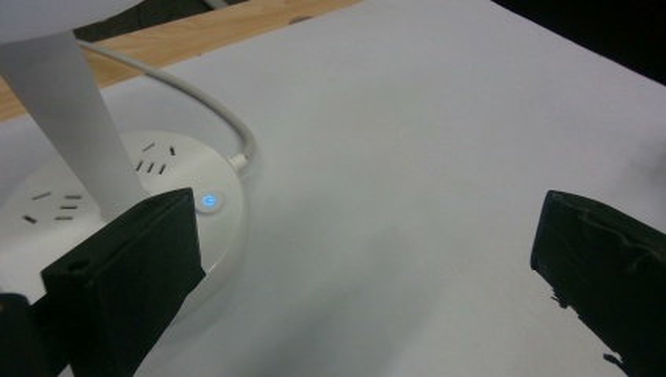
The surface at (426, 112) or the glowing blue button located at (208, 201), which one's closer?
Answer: the glowing blue button located at (208, 201)
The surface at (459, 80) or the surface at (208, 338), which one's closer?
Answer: the surface at (208, 338)
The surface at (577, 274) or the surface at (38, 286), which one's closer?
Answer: the surface at (577, 274)
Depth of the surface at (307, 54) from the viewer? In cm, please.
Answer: about 33 centimetres
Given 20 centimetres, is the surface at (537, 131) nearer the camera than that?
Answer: nope
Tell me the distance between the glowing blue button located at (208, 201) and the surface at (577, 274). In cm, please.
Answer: about 16 centimetres
